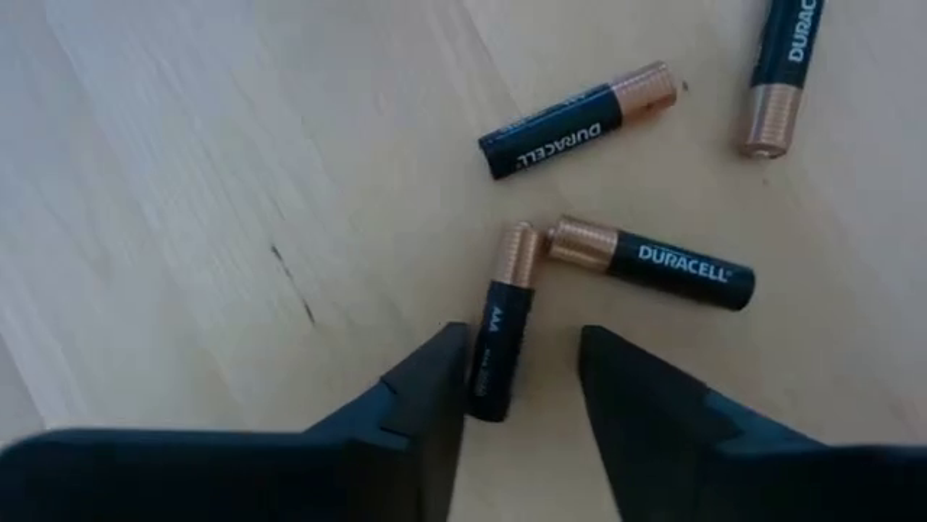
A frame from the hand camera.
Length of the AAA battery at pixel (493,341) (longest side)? close to 43 millimeters
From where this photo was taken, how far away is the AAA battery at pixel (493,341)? I'd estimate 98 millimeters.
